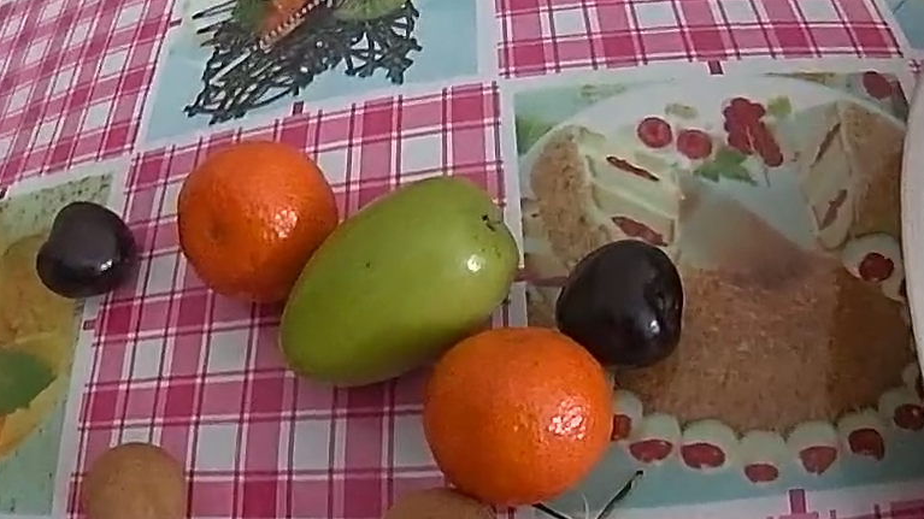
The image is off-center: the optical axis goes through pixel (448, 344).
<question>Provide the 3D position vector of the green mango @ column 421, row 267 in the camera's frame, axes x right, y forward, z up, in metres.</question>
<answer>[-0.005, 0.151, 0.020]</answer>
<question>Hey, could you tell me where the dark stemmed cherry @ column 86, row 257 sits relative to the gripper camera? Give me x, y, z in metres, with the axes defined as x right, y forward, z up.</question>
<answer>[-0.103, 0.192, 0.031]</answer>
